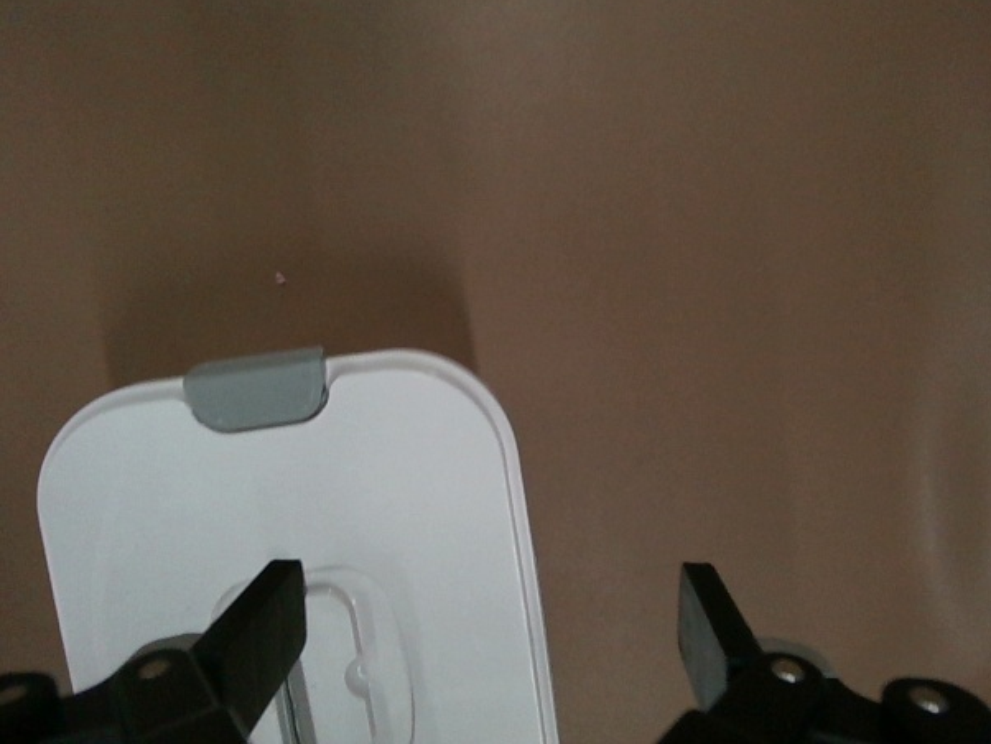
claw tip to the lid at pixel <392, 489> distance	0.163 m
